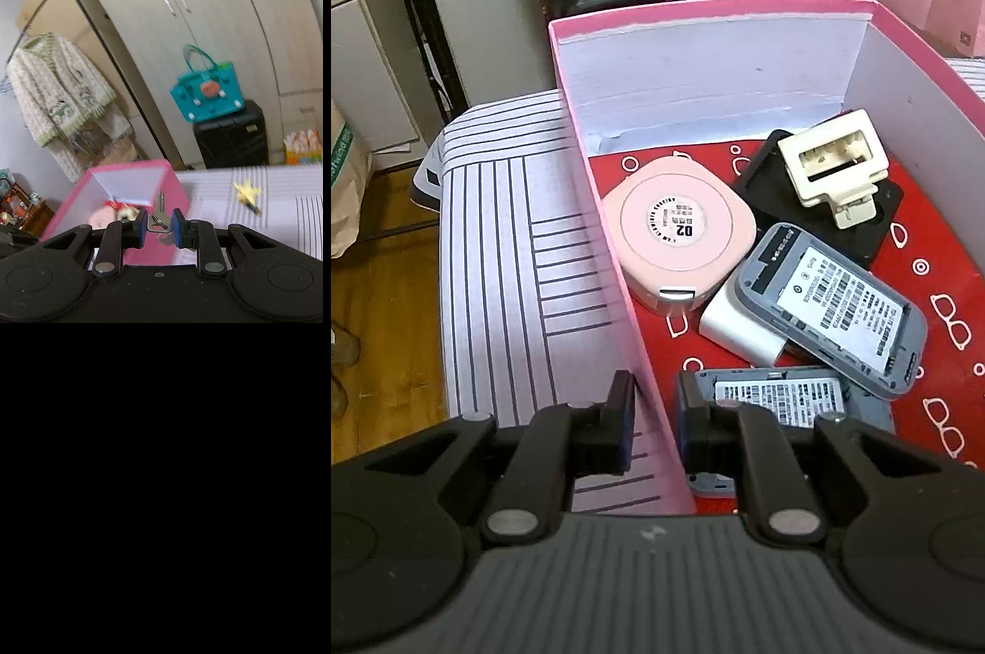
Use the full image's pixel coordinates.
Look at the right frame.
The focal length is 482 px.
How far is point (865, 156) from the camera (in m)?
0.233
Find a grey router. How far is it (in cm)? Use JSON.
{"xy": [831, 305], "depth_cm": 21.7}
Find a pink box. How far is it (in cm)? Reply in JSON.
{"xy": [961, 91], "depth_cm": 20.9}
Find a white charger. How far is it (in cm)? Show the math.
Pixel: (738, 325)
Opposite edges: (709, 302), (783, 347)
Apparent size = √((783 - 709)² + (347 - 302)²) = 87 px
True size ≈ 4.1 cm
Depth = focal length · true size / apparent size = 482 · 4.1 / 87 = 22.7 cm
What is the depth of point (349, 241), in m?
0.895
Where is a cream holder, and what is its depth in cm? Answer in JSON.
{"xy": [835, 164], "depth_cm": 24.2}
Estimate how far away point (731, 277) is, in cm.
22.7
